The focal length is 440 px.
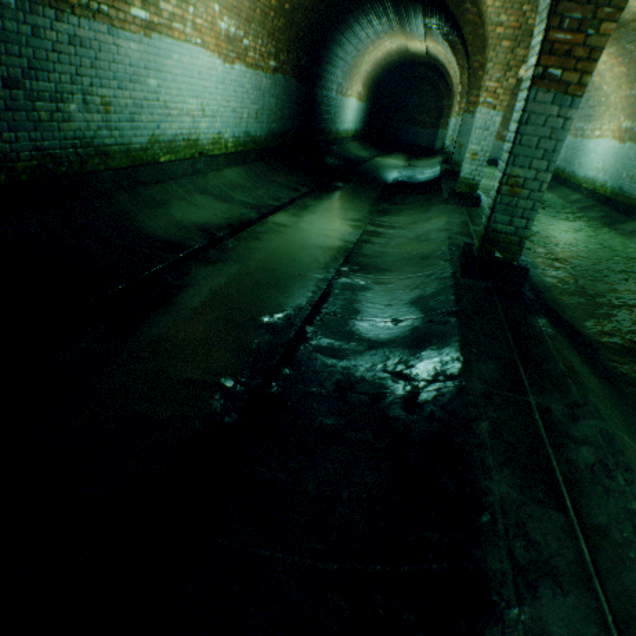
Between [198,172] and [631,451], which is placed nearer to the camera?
[631,451]

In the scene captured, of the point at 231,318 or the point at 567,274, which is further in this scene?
the point at 567,274

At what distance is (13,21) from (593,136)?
18.1 m

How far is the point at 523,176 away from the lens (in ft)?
13.9

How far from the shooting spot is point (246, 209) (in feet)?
23.9

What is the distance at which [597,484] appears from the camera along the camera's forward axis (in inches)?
81.4

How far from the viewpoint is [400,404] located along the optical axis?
274cm

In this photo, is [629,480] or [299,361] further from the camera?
[299,361]

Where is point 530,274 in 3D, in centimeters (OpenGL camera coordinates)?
(281, 58, -585)

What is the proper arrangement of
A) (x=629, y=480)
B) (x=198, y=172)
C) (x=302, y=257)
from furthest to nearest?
(x=198, y=172)
(x=302, y=257)
(x=629, y=480)

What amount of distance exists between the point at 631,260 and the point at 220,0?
8.71 meters

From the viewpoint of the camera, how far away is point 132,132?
5.89 meters

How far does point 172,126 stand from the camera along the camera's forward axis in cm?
676

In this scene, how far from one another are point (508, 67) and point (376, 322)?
22.1ft

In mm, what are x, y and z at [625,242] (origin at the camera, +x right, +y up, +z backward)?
(6972, 1709, -9980)

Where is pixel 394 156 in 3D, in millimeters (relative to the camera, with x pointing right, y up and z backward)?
(4107, 8661, -23764)

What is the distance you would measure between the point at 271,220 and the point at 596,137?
14.5 metres

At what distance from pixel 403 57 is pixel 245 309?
23.5 m

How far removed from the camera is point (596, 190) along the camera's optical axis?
1479 centimetres

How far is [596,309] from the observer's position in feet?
18.1

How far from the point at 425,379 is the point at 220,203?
17.4 feet

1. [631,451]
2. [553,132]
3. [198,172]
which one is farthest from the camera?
[198,172]

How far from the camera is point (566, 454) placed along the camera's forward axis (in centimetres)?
224
